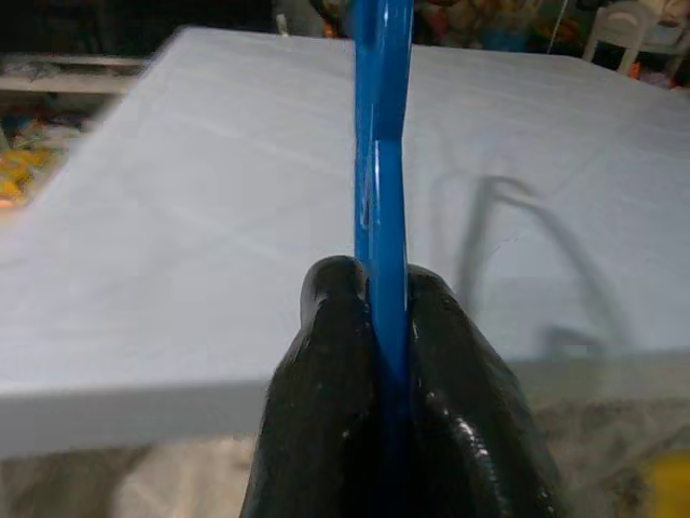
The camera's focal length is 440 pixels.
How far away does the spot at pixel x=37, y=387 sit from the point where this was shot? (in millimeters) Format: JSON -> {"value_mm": 155}
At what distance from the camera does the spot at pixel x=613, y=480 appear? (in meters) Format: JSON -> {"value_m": 0.889}
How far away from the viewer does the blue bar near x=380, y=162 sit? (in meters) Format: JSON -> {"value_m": 0.087}
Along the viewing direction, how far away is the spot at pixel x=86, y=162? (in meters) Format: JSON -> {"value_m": 0.270}
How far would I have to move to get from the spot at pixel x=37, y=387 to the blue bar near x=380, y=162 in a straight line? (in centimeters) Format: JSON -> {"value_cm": 15.1}
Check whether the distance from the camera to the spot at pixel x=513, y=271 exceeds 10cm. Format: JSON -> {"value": true}
